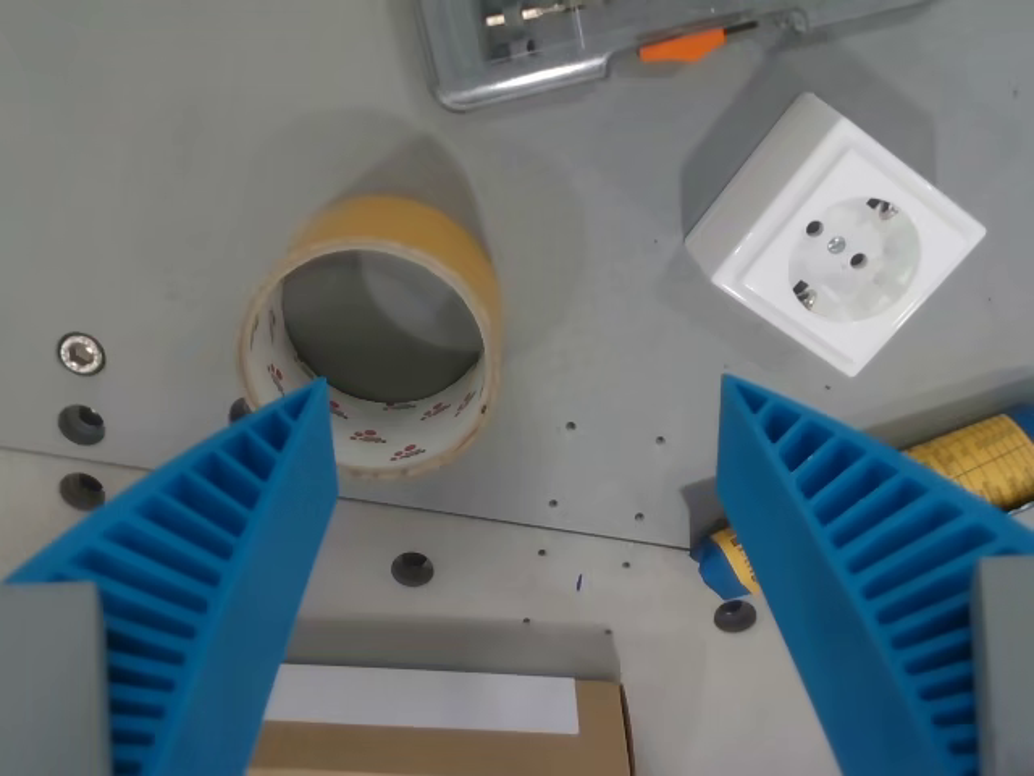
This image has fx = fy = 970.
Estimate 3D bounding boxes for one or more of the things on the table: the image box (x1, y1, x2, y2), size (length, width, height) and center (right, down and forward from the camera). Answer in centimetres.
- white power socket: [687, 94, 986, 377], [6.2, 6.1, 5.1], [10.1, -5.2, 32.4] cm
- brown tape roll: [237, 197, 502, 479], [8.5, 8.4, 5.3], [-4.6, -2.0, 33.8] cm

